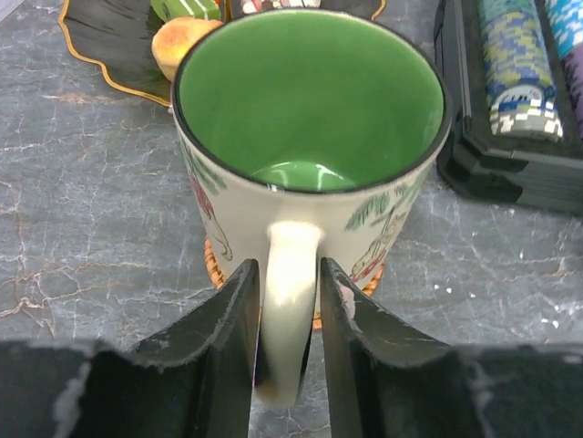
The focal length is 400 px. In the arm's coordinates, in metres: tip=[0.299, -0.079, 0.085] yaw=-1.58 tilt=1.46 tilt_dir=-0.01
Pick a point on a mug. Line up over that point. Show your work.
Mug: pixel (311, 99)
Where the gripper would land: (289, 269)
Gap right in the picture ~ 0.011 m
Gap up in the picture ~ 0.092 m
Picture right, in the arm's axes = (cos(yaw), sin(yaw)) = (cos(-1.58), sin(-1.58)) = (-0.009, -1.000)
Picture up, in the arm's axes = (-sin(yaw), cos(yaw)) = (1.000, -0.009)
Move = gap right * picture right + gap up * picture up = 0.011 * (-0.009, -1.000) + 0.092 * (1.000, -0.009) = (0.092, -0.012) m
Goal = tip + move = (0.299, -0.079) + (0.092, -0.012) = (0.391, -0.091) m
Distance to move = sqrt(0.092**2 + (-0.012)**2) = 0.093 m
Lined up to begin with (within 0.02 m)? 0.093 >= 0.02, so no
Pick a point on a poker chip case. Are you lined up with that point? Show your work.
Poker chip case: pixel (565, 177)
Where the gripper would land: (289, 269)
Gap right in the picture ~ 0.159 m
Gap up in the picture ~ 0.075 m
Picture right, in the arm's axes = (cos(yaw), sin(yaw)) = (cos(-1.58), sin(-1.58)) = (-0.009, -1.000)
Picture up, in the arm's axes = (-sin(yaw), cos(yaw)) = (1.000, -0.009)
Move = gap right * picture right + gap up * picture up = 0.159 * (-0.009, -1.000) + 0.075 * (1.000, -0.009) = (0.074, -0.160) m
Goal = tip + move = (0.299, -0.079) + (0.074, -0.160) = (0.373, -0.239) m
Distance to move = sqrt(0.074**2 + (-0.160)**2) = 0.176 m
Lined up (within 0.02 m)? 0.176 >= 0.02, so no
